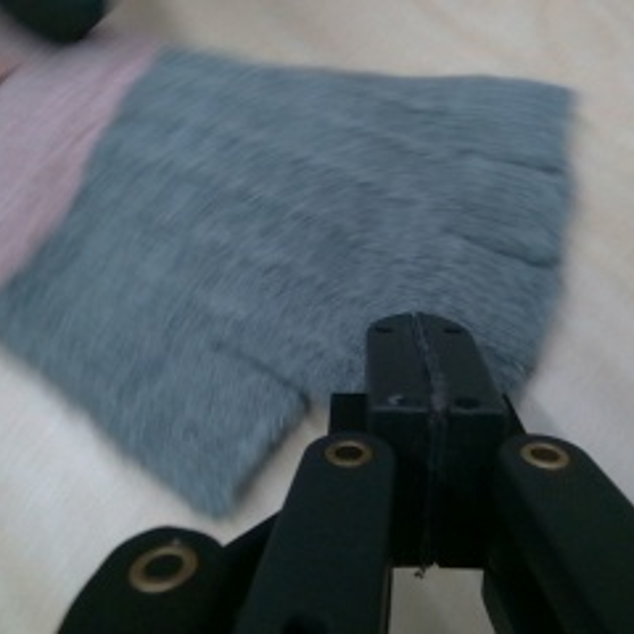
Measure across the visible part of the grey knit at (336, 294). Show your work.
Actual span ≈ 11.8 cm
Edges: (26, 269), (547, 311)
Apparent span = √((547 - 26)² + (311 - 269)²) = 523 px
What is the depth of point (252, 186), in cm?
11.9
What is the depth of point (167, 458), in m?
0.115
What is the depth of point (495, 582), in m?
0.073
